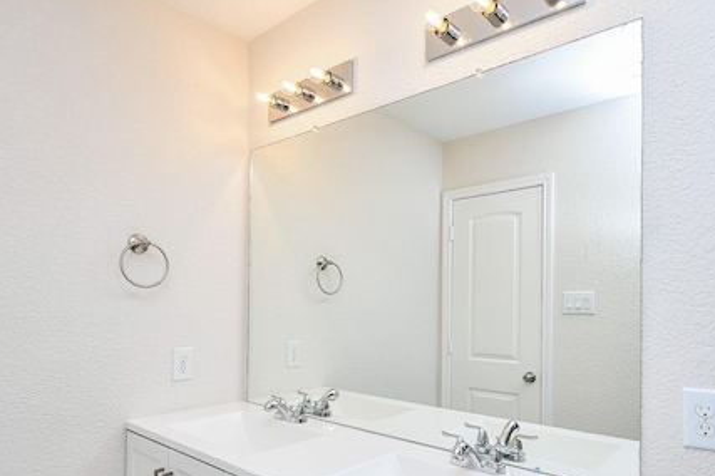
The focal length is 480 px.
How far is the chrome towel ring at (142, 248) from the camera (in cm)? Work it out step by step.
Edges: (141, 232), (141, 289)
True size ~ 20.3 cm
Apparent size = 289 - 232 = 57 px
Depth = focal length * true size / apparent size = 480 * 20.3 / 57 = 170.9 cm
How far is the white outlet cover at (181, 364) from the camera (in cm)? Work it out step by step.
Edges: (183, 346), (182, 381)
True size ~ 13.2 cm
Apparent size = sqrt((183 - 182)**2 + (381 - 346)**2) = 35 px
Depth = focal length * true size / apparent size = 480 * 13.2 / 35 = 181.0 cm
